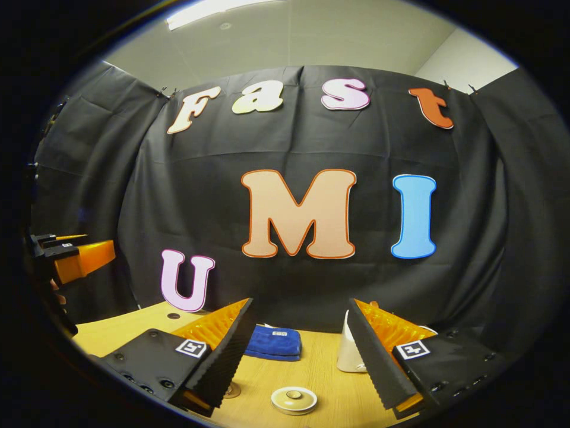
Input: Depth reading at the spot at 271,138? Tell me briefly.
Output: 25.9in or so.
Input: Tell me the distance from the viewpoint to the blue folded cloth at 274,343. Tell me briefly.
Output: Depth: 18.4in.
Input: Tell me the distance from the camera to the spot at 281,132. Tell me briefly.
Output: 25.7in.
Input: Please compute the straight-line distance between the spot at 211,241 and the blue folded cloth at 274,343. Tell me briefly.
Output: Somewhere around 18.9in.
